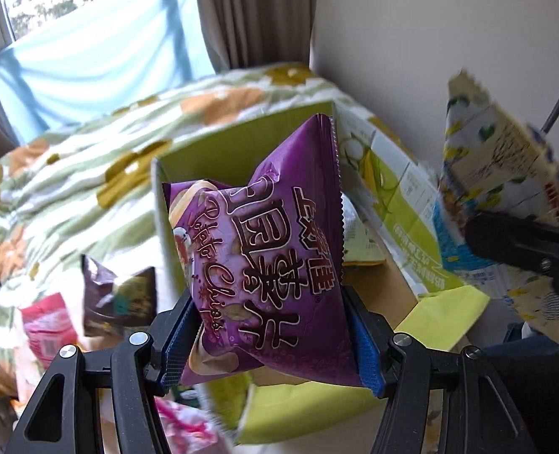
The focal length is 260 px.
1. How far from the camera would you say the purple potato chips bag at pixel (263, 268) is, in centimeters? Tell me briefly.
Close to 8.7 centimeters.
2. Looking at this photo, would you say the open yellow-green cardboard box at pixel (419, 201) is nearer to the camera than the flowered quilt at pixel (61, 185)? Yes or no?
yes
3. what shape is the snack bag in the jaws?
puffy, roughly rectangular pillow
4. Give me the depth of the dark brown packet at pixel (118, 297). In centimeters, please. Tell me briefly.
Estimated at 23.5 centimeters.
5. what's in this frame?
A gripper is holding a purple snack bag in front of an open yellow-green box, with other packets around and a flowered quilt behind.
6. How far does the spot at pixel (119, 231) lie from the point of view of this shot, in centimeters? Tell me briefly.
Close to 57.6 centimeters.
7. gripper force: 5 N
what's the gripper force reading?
The gripper force is 5 N.
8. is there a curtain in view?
Yes, there's a curtain at the back.
